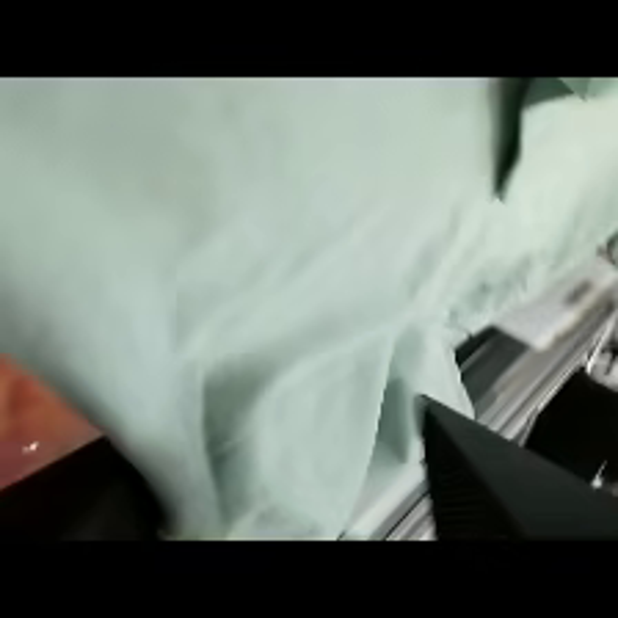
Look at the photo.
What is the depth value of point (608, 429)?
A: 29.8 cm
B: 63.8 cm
B: 63.8 cm
